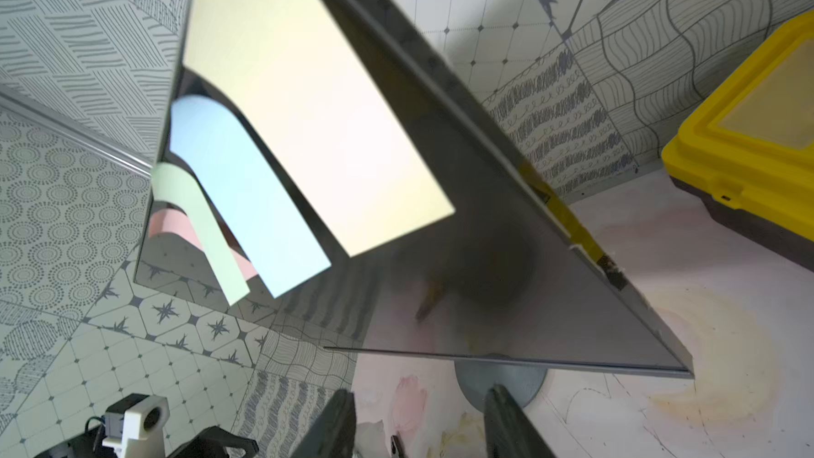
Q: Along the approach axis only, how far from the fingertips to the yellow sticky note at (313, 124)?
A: The yellow sticky note at (313, 124) is 2.8 centimeters ahead.
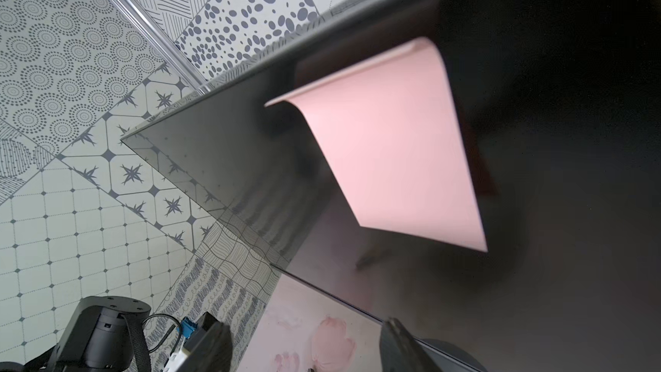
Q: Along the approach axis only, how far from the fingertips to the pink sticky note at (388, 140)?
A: The pink sticky note at (388, 140) is 1.6 centimeters ahead.
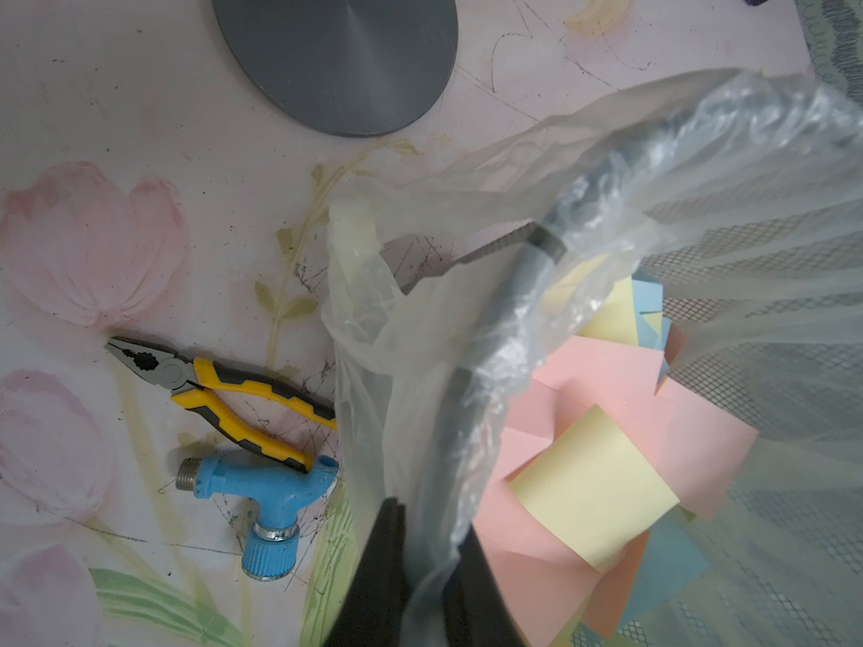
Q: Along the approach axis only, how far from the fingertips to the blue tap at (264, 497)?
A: The blue tap at (264, 497) is 13.1 centimeters ahead.
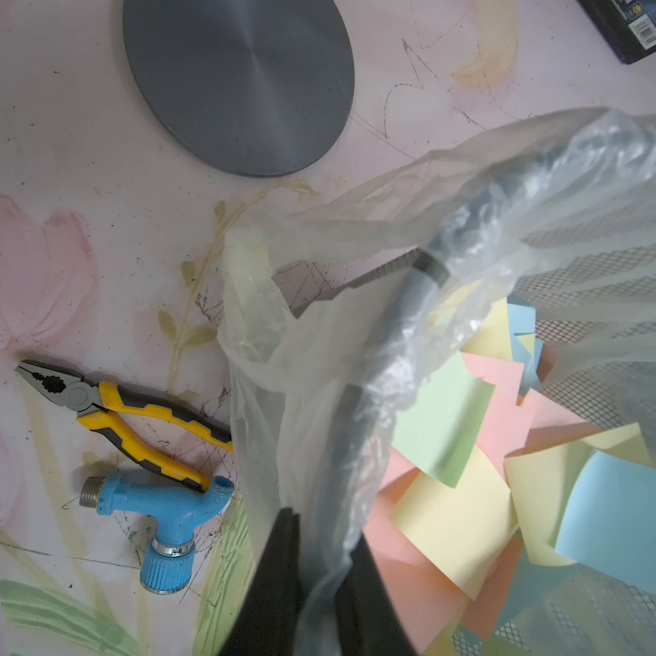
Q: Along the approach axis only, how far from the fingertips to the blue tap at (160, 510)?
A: The blue tap at (160, 510) is 13.0 centimeters ahead.
